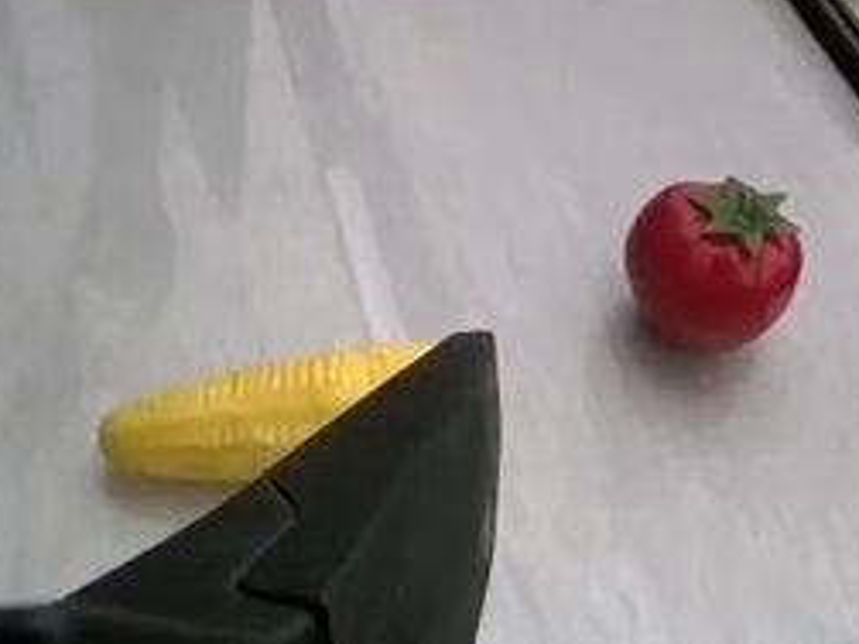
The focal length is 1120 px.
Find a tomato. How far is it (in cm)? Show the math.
Pixel: (716, 258)
Edge pixels: (629, 277), (802, 254)
Size in pixels = √((802 − 629)² + (277 − 254)²) = 175 px
Real size ≈ 6.9 cm
Depth = focal length × real size / size in pixels = 1120 × 6.9 / 175 = 44.2 cm
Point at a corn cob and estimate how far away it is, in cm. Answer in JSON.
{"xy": [258, 412], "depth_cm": 35.4}
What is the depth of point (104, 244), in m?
0.442
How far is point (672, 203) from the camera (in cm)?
44.8
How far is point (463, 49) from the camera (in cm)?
59.3
